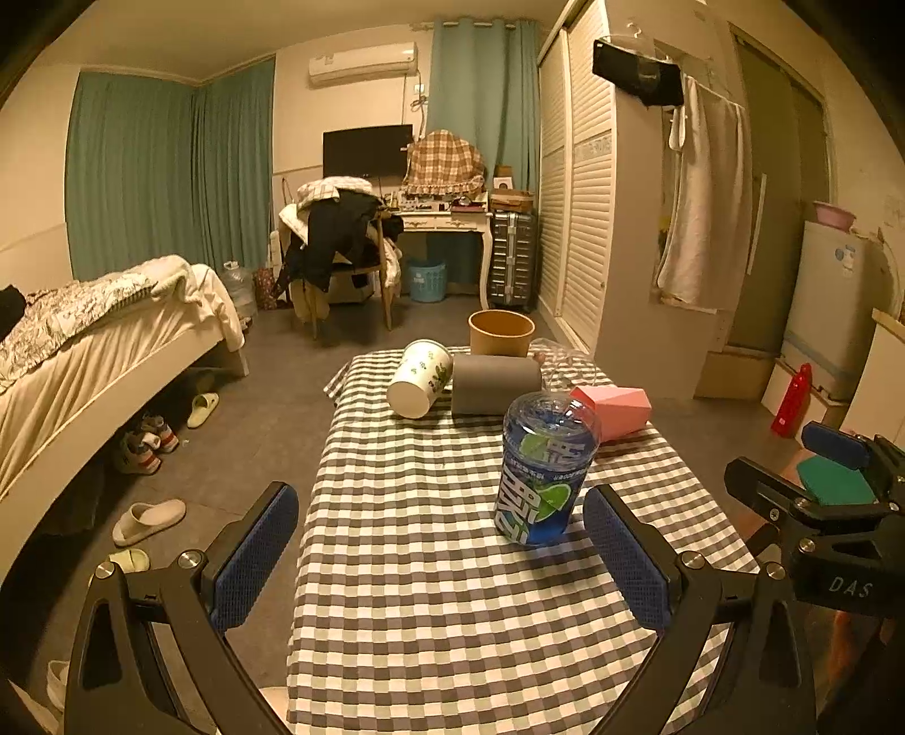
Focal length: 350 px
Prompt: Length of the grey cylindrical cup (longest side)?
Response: 10.0 centimeters or so.

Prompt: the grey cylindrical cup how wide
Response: roughly 6.7 centimeters

